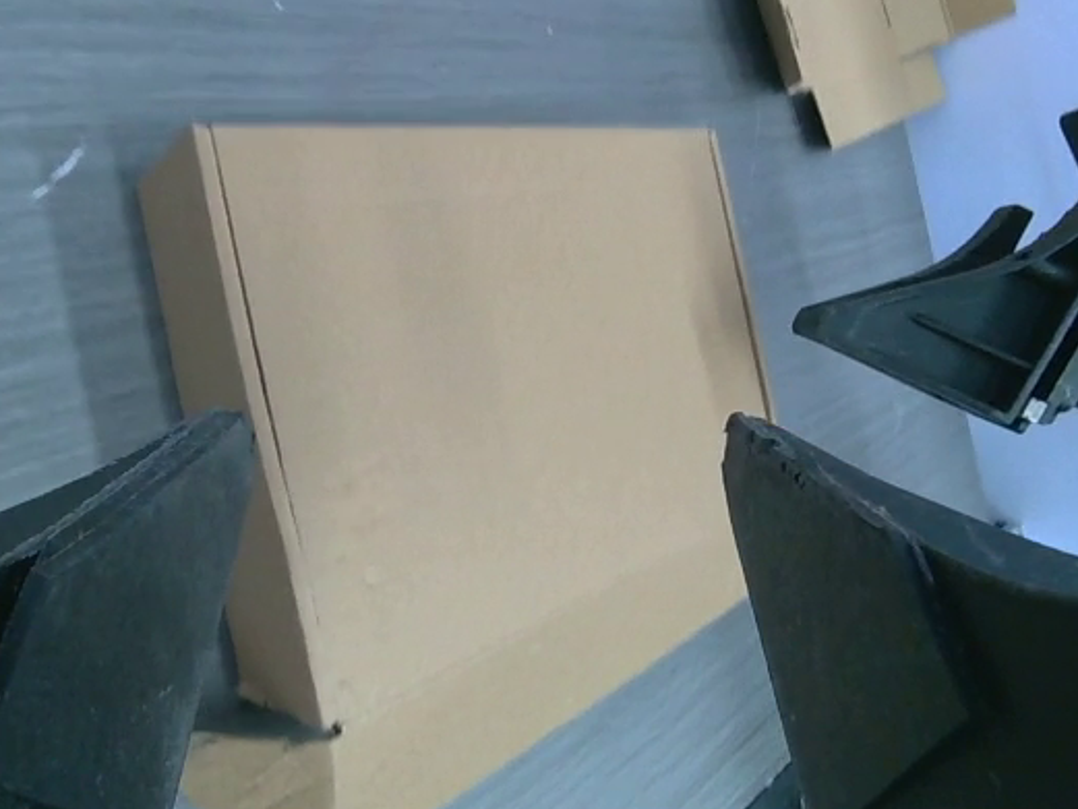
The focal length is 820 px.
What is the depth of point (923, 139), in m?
0.752
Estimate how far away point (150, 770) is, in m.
0.106
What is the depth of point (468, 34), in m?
0.386
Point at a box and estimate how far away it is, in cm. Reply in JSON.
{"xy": [483, 338], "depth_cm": 28.9}
